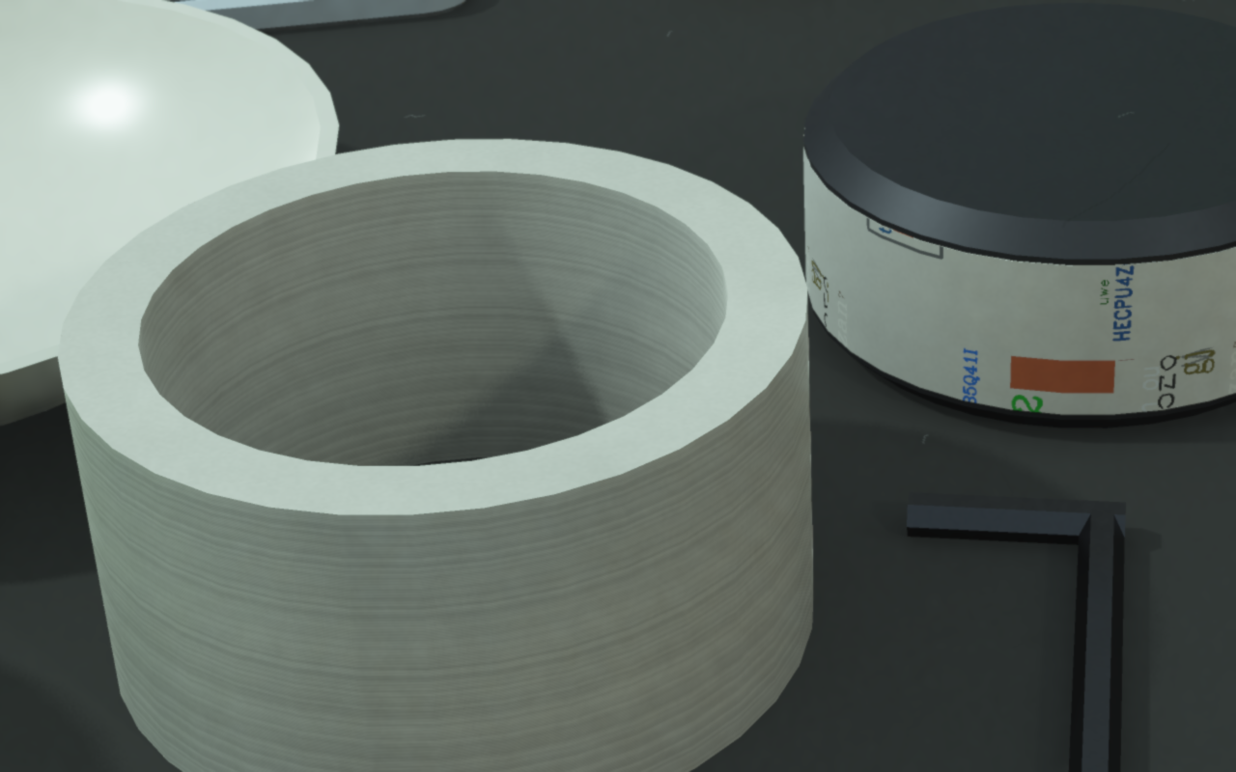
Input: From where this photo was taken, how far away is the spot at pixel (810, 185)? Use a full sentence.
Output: The estimated depth of the spot at pixel (810, 185) from the camera is 42.4 cm.
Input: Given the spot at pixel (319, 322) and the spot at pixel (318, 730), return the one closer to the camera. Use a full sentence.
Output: Comparing the spot at pixel (319, 322) with the spot at pixel (318, 730), the nearer to the camera is the spot at pixel (318, 730).
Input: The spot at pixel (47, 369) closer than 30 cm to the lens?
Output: nope
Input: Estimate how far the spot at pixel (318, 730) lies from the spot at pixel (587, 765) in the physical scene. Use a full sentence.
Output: Between the spot at pixel (587, 765) and the spot at pixel (318, 730), the distance is 3.3 cm.
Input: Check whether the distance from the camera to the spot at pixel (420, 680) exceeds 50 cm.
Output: nope
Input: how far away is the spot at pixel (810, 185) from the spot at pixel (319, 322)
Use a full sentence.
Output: The spot at pixel (810, 185) lies at a distance from the spot at pixel (319, 322) of about 8.1 cm.
